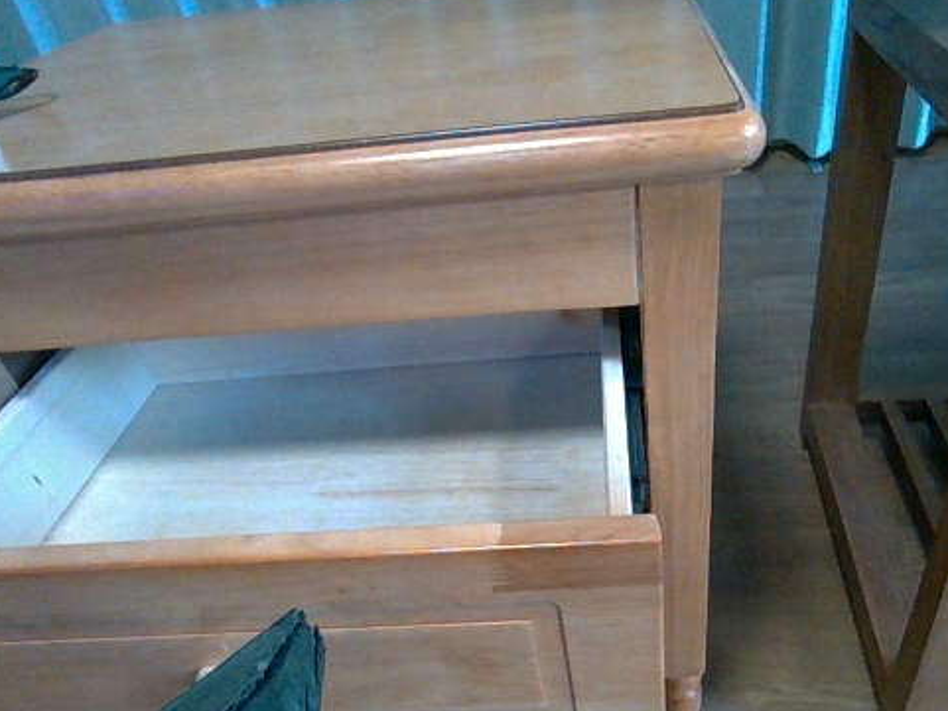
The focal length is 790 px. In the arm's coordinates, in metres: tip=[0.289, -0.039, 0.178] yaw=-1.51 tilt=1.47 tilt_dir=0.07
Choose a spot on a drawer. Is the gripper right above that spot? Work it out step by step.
Drawer: pixel (408, 483)
Going straight down, the gripper lands: below the picture
Gap right in the picture ≈ -0.121 m
Gap up in the picture ≈ 0.303 m
Picture right, in the arm's axes = (cos(yaw), sin(yaw)) = (cos(-1.51), sin(-1.51)) = (0.061, -0.998)
Picture up, in the arm's axes = (-sin(yaw), cos(yaw)) = (0.998, 0.061)
Move = gap right * picture right + gap up * picture up = -0.121 * (0.061, -0.998) + 0.303 * (0.998, 0.061) = (0.295, 0.139) m
Target = tip + move = (0.289, -0.039) + (0.295, 0.139) = (0.584, 0.100) m
Length of the move = sqrt(0.295^2 + 0.139^2) = 0.326 m
Lined up (within 0.02 m)? 0.326 >= 0.02, so no
